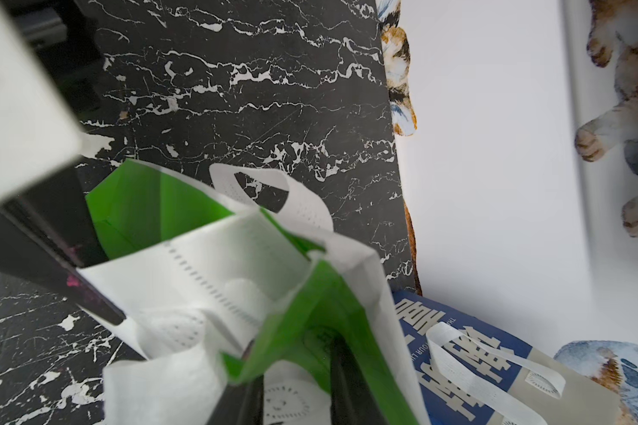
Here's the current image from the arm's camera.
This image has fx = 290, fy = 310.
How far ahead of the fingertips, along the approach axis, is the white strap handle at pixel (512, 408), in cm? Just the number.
10
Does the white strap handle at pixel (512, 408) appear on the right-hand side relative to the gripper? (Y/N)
Y
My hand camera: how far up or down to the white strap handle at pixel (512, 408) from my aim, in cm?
22 down
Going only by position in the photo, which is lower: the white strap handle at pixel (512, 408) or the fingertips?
the white strap handle at pixel (512, 408)
